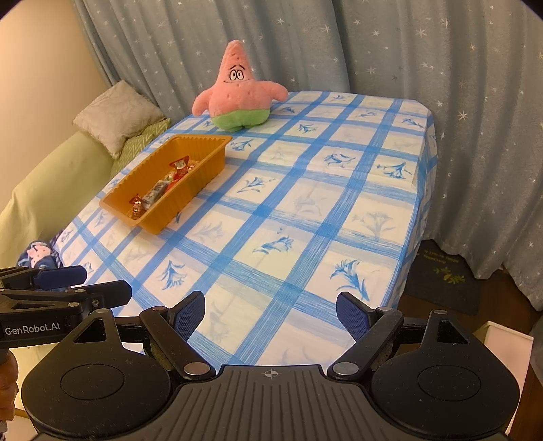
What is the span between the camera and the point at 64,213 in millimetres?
1091

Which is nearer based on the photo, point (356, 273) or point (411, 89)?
point (356, 273)

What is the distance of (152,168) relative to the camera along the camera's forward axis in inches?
21.75

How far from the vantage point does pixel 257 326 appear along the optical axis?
0.28 metres

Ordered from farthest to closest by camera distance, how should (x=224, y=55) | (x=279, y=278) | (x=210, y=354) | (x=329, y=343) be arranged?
(x=224, y=55)
(x=279, y=278)
(x=210, y=354)
(x=329, y=343)

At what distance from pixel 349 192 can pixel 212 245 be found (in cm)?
23.2

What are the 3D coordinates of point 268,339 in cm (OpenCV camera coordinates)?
(-0.3, 11.6, 26.9)

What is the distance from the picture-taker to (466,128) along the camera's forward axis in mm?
574

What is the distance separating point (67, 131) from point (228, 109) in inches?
54.96

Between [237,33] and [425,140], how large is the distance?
0.75m

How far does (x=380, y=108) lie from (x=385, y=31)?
10.60 inches

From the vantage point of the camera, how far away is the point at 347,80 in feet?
2.18

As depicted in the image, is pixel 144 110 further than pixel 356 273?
Yes

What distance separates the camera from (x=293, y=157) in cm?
48.6

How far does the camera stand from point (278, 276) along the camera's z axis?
32.2cm

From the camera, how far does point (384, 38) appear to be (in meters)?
0.53

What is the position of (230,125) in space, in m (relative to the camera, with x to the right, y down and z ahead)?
(-0.103, -0.283, 0.606)

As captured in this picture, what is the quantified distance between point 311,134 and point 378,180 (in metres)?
0.22

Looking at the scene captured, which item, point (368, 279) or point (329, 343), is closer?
point (329, 343)

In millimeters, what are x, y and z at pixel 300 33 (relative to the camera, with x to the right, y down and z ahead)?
(90, -618, 592)

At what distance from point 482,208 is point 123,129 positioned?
1736mm

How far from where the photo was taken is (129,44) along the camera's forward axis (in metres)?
0.98

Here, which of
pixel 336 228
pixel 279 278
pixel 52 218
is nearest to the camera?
pixel 279 278
